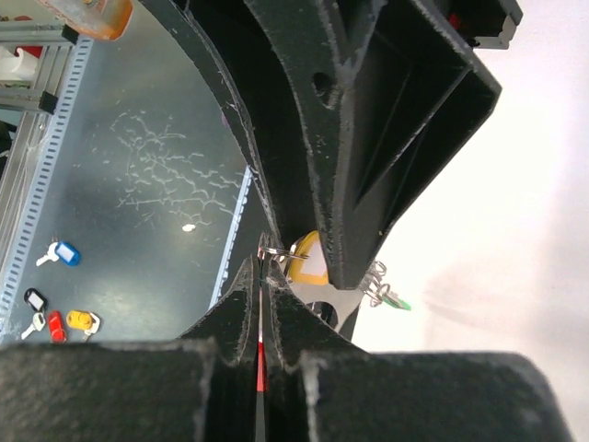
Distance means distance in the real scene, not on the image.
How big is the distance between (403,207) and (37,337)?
1.936ft

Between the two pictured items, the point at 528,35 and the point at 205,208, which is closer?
the point at 528,35

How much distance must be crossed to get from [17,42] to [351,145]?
80.3 cm

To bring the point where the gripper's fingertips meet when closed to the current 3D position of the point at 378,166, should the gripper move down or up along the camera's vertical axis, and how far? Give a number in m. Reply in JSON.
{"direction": "up", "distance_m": 0.033}

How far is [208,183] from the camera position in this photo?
0.48 m

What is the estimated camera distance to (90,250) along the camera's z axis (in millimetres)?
527

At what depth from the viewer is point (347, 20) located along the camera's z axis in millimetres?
79

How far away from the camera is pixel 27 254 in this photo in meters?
0.57

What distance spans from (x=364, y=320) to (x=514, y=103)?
249 mm

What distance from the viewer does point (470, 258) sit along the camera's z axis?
14.69 inches

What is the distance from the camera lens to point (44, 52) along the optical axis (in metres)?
0.64

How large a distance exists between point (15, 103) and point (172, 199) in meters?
0.37

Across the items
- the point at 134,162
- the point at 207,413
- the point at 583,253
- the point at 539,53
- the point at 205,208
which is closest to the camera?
the point at 207,413

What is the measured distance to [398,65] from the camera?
10.9 centimetres

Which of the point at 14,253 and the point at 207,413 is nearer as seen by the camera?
the point at 207,413

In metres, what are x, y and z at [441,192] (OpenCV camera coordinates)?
(0.140, -0.027, 0.392)

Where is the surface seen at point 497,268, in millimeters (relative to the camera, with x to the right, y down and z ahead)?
(179, 42, 364)

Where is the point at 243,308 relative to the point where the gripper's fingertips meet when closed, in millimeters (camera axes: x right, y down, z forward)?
(0, 4, -55)

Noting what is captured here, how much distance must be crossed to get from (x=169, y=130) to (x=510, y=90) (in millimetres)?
390

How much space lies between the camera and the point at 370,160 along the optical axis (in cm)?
11.8

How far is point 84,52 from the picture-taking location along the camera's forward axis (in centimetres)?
60.4

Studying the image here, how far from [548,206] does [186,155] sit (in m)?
0.39

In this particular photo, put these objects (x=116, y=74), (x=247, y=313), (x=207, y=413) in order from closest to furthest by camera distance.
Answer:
(x=207, y=413)
(x=247, y=313)
(x=116, y=74)

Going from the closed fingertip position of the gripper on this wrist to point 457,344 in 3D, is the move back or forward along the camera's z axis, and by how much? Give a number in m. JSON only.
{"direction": "forward", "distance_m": 0.215}

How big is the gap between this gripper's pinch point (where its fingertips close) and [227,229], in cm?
31.7

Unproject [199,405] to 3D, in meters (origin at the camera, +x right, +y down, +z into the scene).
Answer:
(-0.008, 0.015, 0.031)

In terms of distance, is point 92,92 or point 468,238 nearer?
point 468,238
